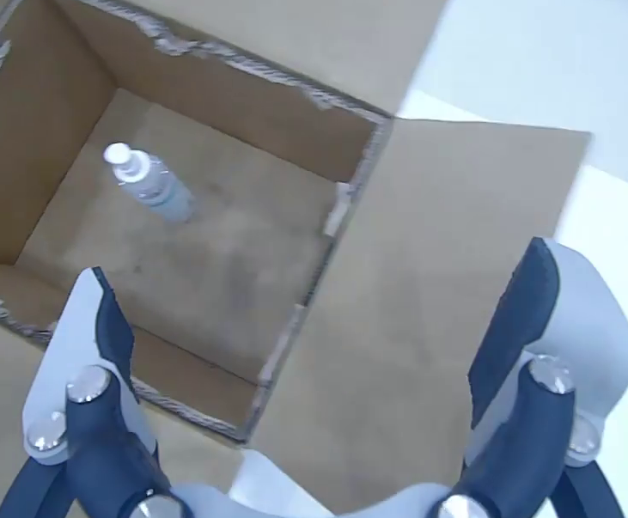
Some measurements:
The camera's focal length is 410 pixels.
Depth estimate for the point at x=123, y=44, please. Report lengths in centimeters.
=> Approx. 33.4 centimetres
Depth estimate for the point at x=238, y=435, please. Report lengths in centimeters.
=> Approx. 26.2 centimetres
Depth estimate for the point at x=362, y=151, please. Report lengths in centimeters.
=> Approx. 33.0 centimetres
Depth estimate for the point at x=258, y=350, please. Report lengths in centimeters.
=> Approx. 40.5 centimetres
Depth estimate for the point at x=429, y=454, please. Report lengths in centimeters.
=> Approx. 19.5 centimetres
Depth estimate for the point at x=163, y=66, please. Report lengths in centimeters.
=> Approx. 34.2 centimetres
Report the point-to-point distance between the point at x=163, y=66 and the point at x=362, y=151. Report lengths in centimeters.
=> Approx. 18.5 centimetres
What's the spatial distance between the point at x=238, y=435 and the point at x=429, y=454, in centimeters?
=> Approx. 12.0 centimetres
